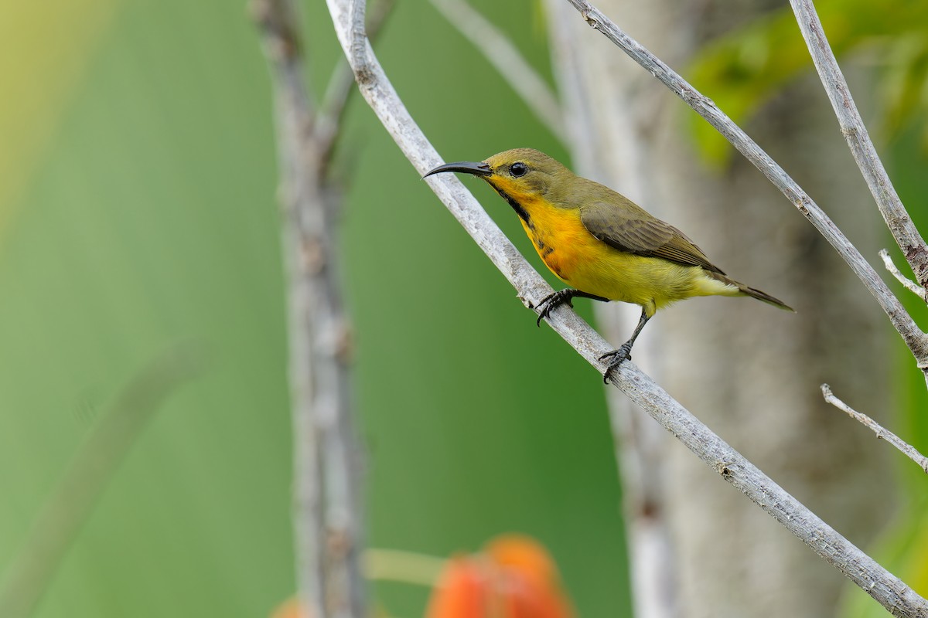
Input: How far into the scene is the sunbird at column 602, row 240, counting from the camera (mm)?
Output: The estimated depth of the sunbird at column 602, row 240 from the camera is 373 millimeters.
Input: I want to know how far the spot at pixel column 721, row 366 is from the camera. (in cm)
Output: Seen from the camera, the spot at pixel column 721, row 366 lies at a depth of 47.1 centimeters.
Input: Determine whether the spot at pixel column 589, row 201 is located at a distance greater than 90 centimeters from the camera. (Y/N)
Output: N
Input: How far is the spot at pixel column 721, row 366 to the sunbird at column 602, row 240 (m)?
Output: The segment joining the spot at pixel column 721, row 366 and the sunbird at column 602, row 240 has a length of 0.117 meters.
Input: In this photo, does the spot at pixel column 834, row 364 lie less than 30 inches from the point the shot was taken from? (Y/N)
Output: Y
